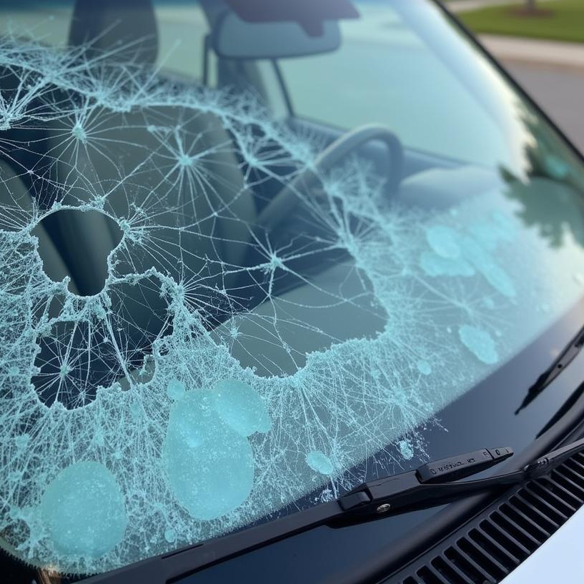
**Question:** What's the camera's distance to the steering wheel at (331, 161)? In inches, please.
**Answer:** About 95.4in

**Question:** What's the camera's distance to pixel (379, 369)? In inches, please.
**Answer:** About 75.4in

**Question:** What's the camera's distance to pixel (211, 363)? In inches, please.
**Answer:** About 71.8in

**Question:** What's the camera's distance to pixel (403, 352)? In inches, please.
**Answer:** About 77.1in

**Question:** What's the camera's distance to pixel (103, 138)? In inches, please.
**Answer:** About 78.6in

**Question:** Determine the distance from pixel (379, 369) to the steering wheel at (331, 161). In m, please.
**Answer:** About 0.638m

